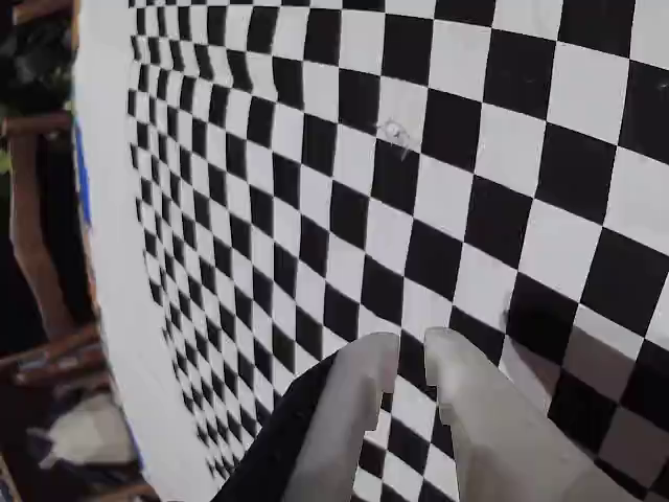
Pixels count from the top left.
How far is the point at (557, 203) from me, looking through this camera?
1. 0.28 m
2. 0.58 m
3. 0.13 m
3.
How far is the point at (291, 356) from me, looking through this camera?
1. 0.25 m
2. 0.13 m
1.
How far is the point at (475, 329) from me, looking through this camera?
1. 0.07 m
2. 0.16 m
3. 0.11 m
2.
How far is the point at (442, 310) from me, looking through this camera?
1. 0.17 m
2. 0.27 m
1.
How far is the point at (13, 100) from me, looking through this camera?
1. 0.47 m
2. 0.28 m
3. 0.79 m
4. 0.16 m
3.
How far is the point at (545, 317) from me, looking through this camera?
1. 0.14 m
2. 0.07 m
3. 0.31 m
1.
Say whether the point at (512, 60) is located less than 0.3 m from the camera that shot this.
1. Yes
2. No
1.
